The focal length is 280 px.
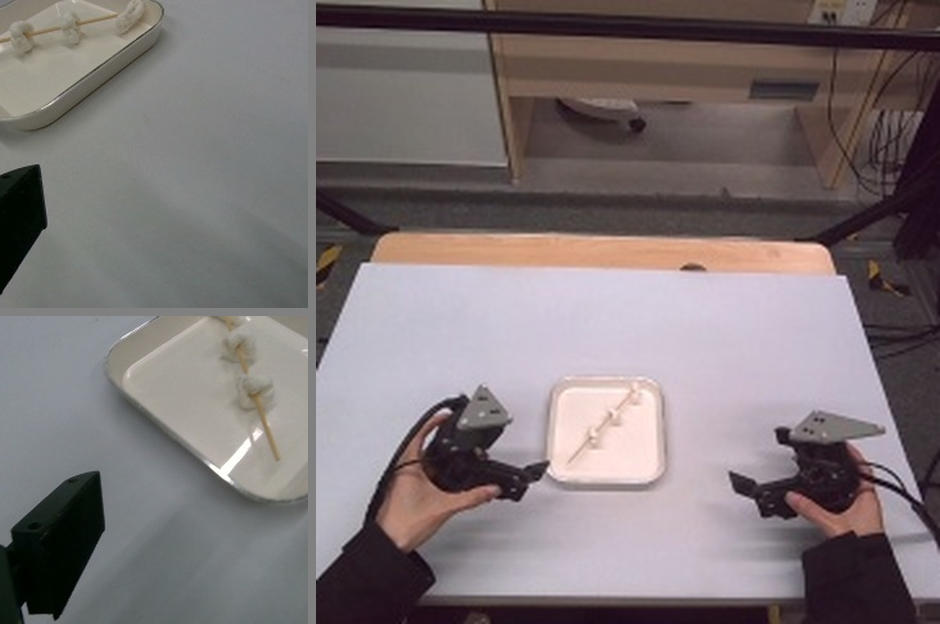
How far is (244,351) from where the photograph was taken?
19.8 centimetres

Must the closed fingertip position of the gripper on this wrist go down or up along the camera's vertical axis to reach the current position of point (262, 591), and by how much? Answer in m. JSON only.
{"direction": "down", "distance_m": 0.050}

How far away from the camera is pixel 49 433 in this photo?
6.97 inches

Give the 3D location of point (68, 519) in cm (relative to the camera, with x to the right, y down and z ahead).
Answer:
(-2.3, 1.3, 7.7)

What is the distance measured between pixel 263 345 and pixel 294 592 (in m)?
0.168

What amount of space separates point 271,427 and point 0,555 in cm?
15.5

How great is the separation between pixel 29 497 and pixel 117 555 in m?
0.059

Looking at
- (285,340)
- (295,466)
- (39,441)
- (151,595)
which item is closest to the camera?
(151,595)

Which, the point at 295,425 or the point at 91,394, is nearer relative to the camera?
the point at 295,425

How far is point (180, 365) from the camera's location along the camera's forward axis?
0.639 feet

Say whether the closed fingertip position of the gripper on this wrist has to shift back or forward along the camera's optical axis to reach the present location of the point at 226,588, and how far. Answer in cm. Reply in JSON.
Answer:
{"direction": "forward", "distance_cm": 1.8}

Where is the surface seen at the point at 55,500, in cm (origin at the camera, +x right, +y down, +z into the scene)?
(-2.7, 0.8, 7.9)

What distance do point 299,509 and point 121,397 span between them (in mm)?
129

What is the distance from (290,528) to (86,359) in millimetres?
176

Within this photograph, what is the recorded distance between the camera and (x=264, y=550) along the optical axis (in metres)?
0.136

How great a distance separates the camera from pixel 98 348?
0.210 metres

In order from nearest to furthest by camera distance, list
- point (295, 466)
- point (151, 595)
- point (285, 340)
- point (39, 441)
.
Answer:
point (151, 595), point (295, 466), point (39, 441), point (285, 340)

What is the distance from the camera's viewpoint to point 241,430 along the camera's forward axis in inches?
6.59

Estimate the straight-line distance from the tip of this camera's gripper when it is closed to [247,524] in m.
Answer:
0.047

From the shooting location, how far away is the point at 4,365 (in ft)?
0.677

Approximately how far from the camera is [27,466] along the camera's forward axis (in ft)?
0.549

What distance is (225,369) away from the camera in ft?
0.627

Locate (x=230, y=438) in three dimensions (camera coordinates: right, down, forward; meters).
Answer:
(0.046, -0.019, 0.165)

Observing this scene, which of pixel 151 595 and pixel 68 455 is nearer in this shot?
pixel 151 595

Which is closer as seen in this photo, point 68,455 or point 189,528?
point 189,528

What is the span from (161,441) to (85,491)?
0.294ft

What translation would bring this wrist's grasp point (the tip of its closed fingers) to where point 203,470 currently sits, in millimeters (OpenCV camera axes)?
(8, -7, 47)
